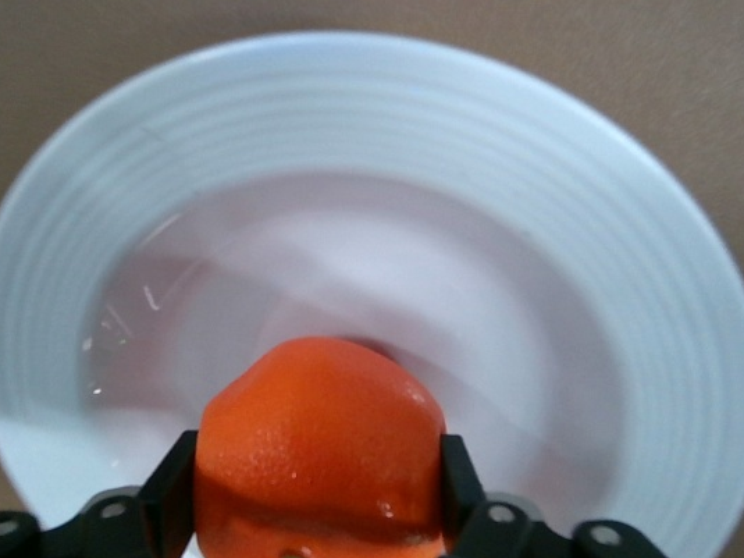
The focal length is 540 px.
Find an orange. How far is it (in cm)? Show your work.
Pixel: (319, 484)
Endpoints: (195, 468), (438, 468)
Apparent span = 438 - 195 = 243 px
True span ~ 6.2 cm
Depth = focal length * true span / apparent span = 540 * 6.2 / 243 = 13.8 cm
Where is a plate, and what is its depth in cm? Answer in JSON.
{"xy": [402, 195], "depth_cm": 14.7}
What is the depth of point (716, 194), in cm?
14.1
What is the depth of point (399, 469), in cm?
13.2
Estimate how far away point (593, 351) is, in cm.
15.2
